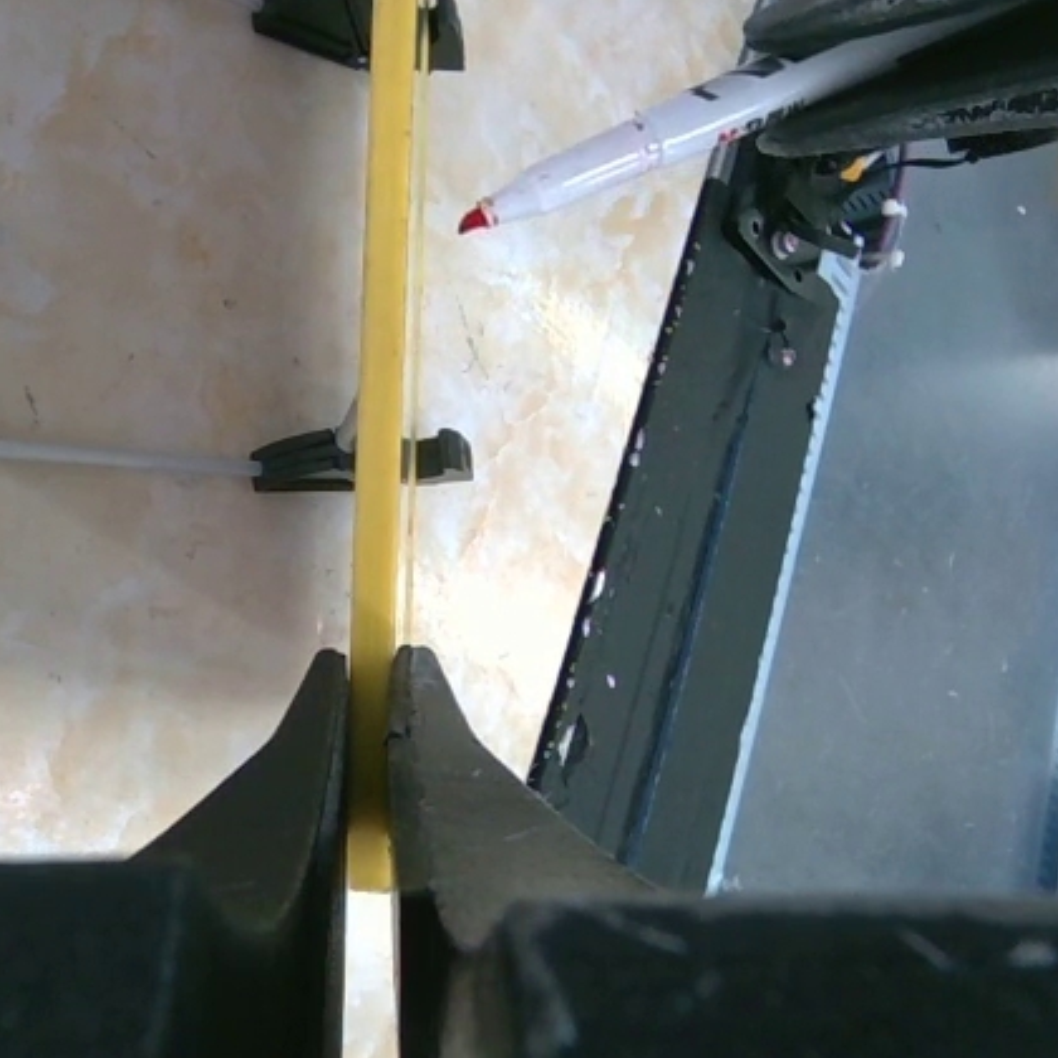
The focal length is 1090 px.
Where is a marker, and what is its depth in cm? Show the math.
Pixel: (724, 107)
Edge pixels: (459, 229), (907, 27)
Span in the image = sqrt((907 - 459)^2 + (229 - 27)^2) = 491 px
Real span: about 7.2 cm
Depth = focal length * real span / span in the image = 1090 * 7.2 / 491 = 16.0 cm
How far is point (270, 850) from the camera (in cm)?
8.1
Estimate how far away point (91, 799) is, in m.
0.303
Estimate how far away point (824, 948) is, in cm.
3.3
